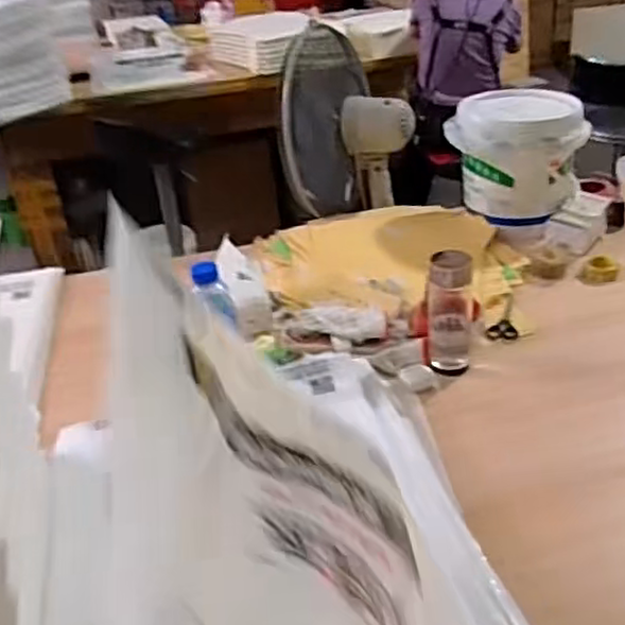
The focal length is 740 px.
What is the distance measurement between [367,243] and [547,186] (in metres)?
0.367

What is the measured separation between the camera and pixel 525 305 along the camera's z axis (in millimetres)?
1229

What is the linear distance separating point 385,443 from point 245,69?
2136mm

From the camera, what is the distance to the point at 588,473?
3.208 feet

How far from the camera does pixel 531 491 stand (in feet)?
3.329

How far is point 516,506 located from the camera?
3.347 feet

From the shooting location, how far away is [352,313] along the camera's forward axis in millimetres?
1186

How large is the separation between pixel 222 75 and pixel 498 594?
7.841 ft

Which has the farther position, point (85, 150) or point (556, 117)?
point (85, 150)

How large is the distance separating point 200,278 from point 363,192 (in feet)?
2.258

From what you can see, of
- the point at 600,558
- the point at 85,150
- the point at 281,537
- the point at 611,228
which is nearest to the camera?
the point at 281,537

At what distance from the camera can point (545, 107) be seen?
1385 mm

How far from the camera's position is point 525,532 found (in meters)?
1.008

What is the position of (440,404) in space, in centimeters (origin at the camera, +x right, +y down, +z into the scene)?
(19.4, 13.6, 108.9)

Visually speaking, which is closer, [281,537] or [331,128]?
[281,537]

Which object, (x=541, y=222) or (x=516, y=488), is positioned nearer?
(x=516, y=488)

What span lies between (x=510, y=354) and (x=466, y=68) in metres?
1.666

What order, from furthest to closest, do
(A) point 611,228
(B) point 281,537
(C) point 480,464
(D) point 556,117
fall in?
(A) point 611,228 > (D) point 556,117 > (C) point 480,464 > (B) point 281,537

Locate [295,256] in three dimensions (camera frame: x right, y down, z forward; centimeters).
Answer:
(-2.7, -11.0, 143.8)

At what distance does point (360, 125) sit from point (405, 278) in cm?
41.4

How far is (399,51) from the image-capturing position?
2758mm

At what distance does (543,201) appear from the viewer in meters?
1.416

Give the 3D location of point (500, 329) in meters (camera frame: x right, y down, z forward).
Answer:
(0.312, 0.027, 1.196)
